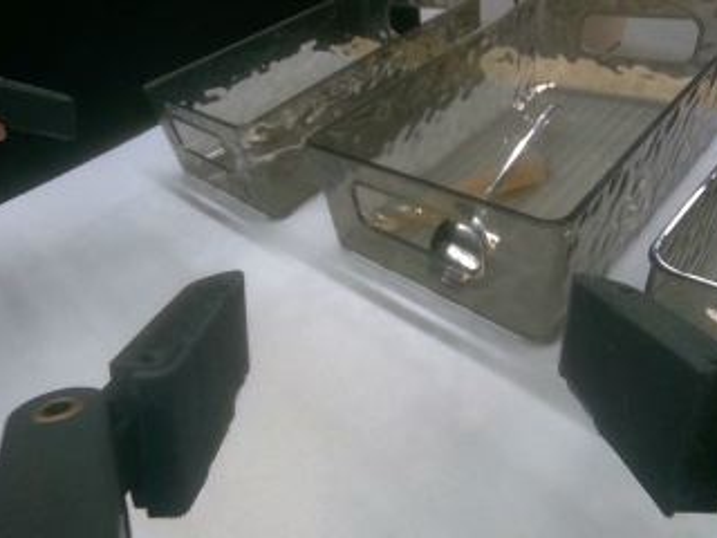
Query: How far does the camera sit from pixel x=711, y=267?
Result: 24.4 cm.
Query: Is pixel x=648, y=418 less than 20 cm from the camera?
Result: Yes.
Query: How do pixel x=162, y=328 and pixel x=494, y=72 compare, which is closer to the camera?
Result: Pixel x=162, y=328.
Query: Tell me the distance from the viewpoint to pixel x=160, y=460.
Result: 6.6 cm.
